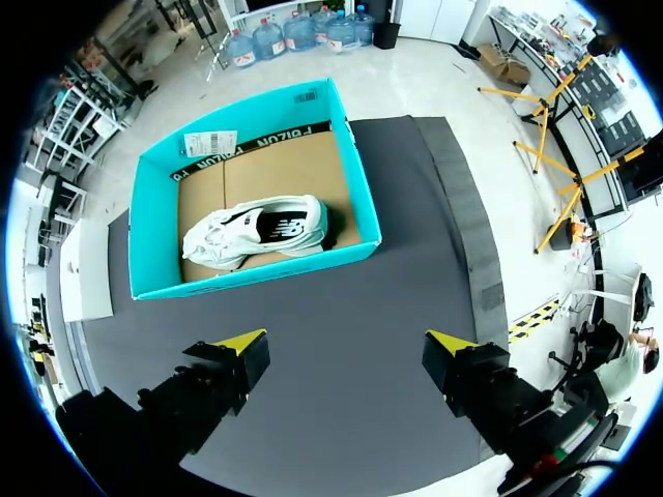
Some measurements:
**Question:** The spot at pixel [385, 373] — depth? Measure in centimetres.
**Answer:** That's 36.1 cm.

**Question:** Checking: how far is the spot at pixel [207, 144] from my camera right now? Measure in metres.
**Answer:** Roughly 0.326 m.

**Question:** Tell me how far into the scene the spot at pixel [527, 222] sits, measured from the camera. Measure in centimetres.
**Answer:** The camera is 119.9 cm from the spot at pixel [527, 222].

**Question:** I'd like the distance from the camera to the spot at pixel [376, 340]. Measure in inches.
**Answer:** I'd estimate 14.5 in.

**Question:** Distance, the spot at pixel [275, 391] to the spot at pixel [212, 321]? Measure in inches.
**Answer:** Around 7.5 in.

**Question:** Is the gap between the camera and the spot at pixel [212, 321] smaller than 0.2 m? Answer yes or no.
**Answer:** no

